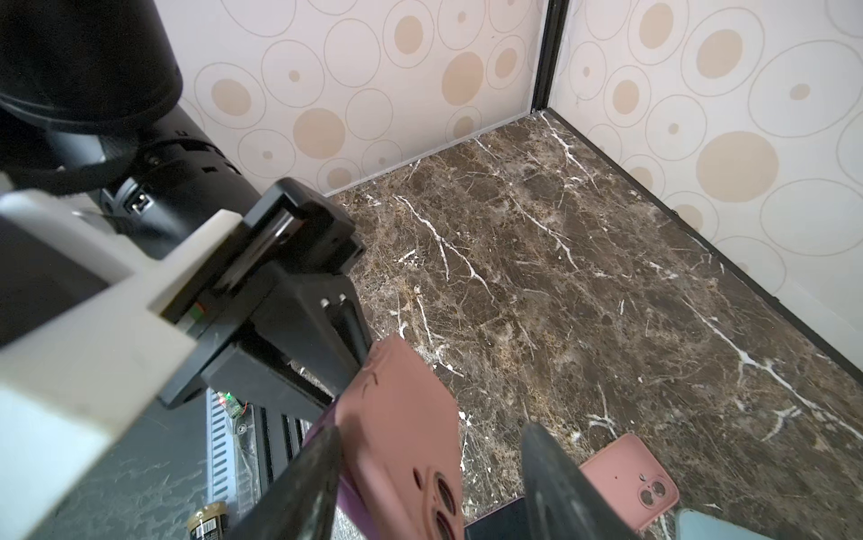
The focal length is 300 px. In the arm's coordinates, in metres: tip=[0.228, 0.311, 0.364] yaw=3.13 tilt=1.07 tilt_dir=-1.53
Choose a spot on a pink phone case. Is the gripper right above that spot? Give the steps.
Pink phone case: at (397, 434)
Going straight down, the gripper lands at: (437, 451)
Gap right in the image ≈ -0.014 m
Gap up in the image ≈ 0.003 m
Image right, in the arm's axes = (cos(yaw), sin(yaw)) = (cos(3.13), sin(3.13)) = (-1.000, 0.012)
Image up, in the arm's axes = (-sin(yaw), cos(yaw)) = (-0.012, -1.000)
Move = gap right * image right + gap up * image up = -0.014 * (-1.000, 0.012) + 0.003 * (-0.012, -1.000) = (0.014, -0.003) m
Goal = tip + move = (0.228, 0.311) + (0.014, -0.003) = (0.242, 0.308) m
Distance to move = sqrt(0.014^2 + (-0.003)^2) = 0.014 m
Lined up (within 0.02 m)? 0.014 < 0.02, so yes
